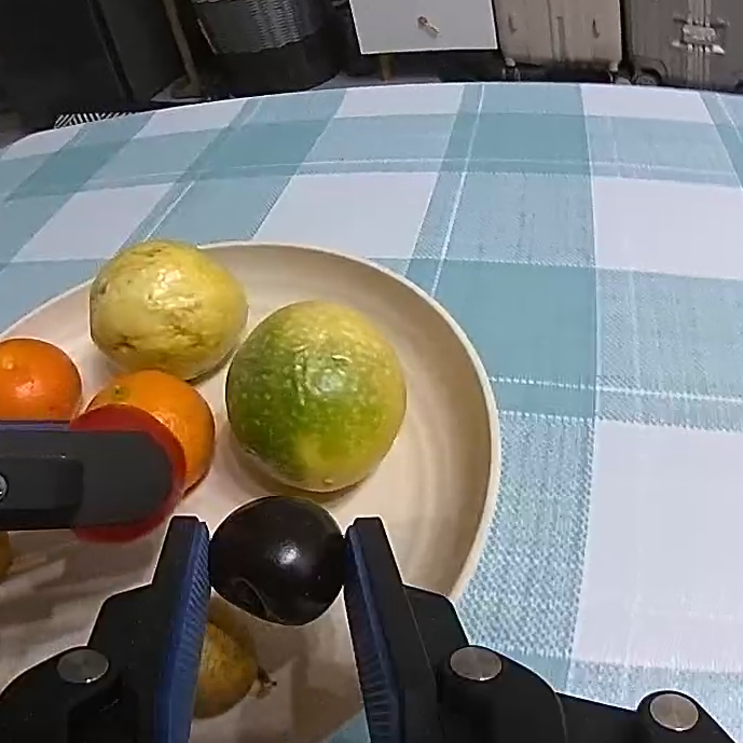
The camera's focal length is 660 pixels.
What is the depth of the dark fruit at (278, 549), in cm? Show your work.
True span: about 2.3 cm
Opposite edges: (270, 621), (285, 497)
Apparent span = sqrt((285 - 270)^2 + (621 - 497)^2) = 125 px
Distance from the camera = focal length * true span / apparent span = 660 * 2.3 / 125 = 12.1 cm
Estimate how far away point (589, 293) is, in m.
0.220
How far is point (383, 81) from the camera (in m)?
1.558
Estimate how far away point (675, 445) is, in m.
0.167
